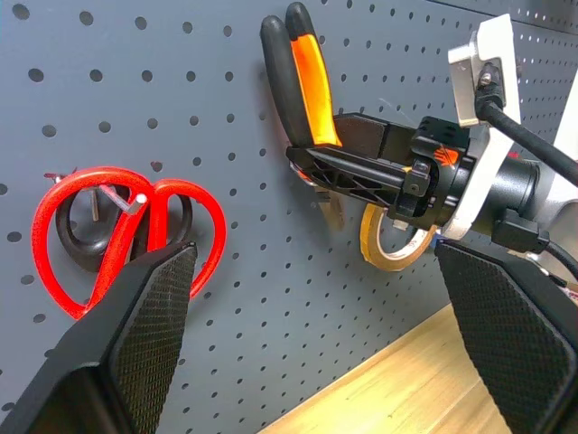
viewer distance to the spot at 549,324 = 6.3 centimeters.
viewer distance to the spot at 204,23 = 18.3 centimeters.
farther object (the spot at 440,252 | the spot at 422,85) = The spot at 422,85.
